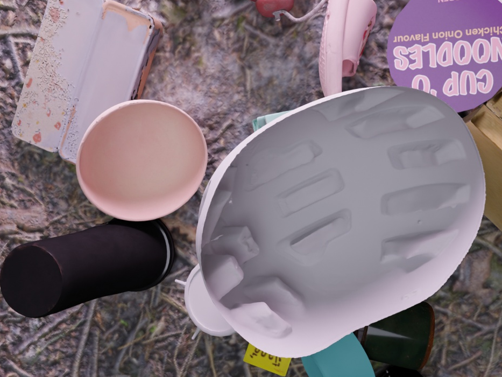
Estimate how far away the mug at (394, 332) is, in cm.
61.4
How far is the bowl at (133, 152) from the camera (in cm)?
60.7
